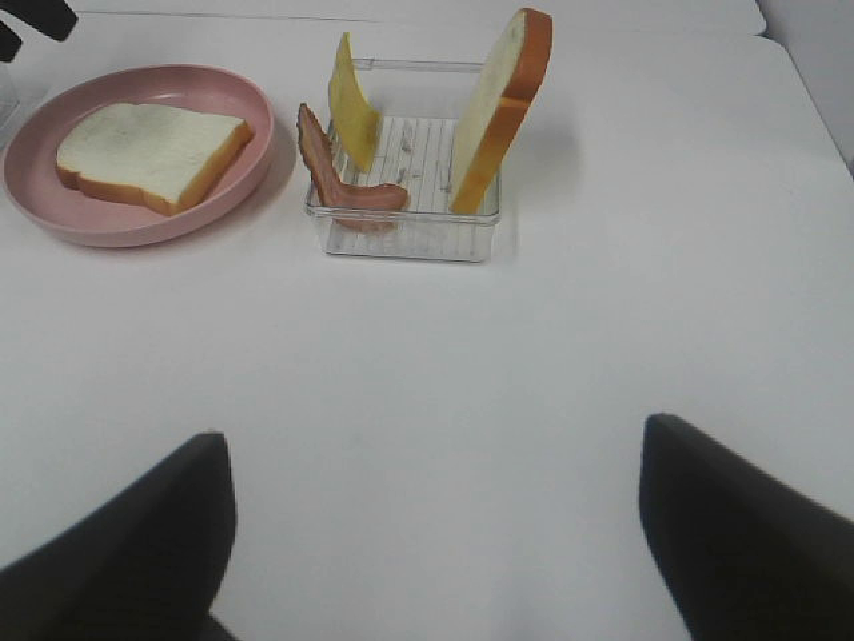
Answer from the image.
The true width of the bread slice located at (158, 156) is 12.7 centimetres.
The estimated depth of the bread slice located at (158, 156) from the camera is 51.6 centimetres.
